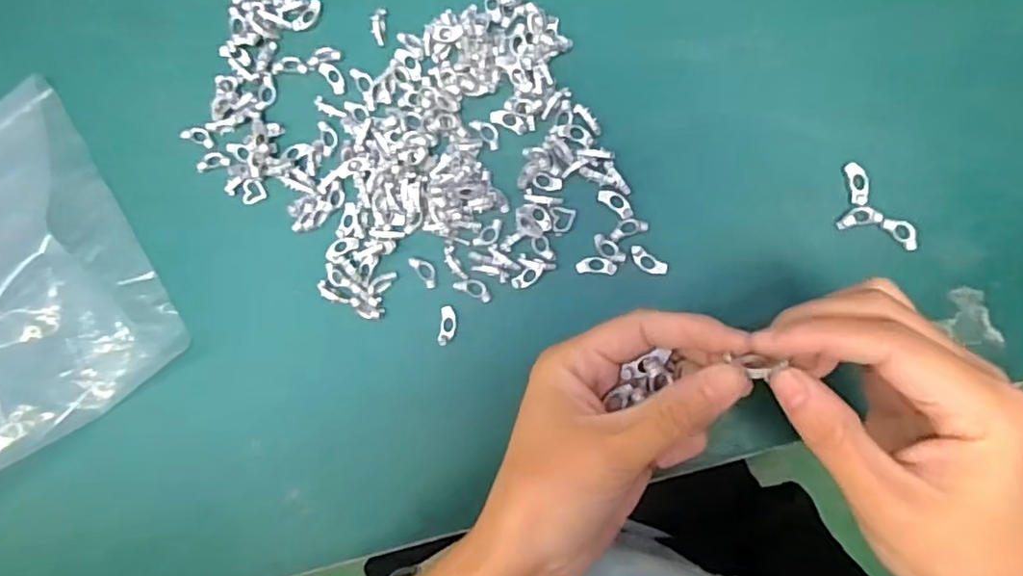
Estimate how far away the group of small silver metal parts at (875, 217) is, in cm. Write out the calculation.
Opposite edges: (836, 219), (919, 245)
Real size ≈ 4.4 cm
Apparent size = √((919 − 836)² + (245 − 219)²) = 87 px
Focal length ≈ 640 px
Distance from the camera = focal length × real size ÷ apparent size = 640 × 4.4 ÷ 87 = 32.4 cm
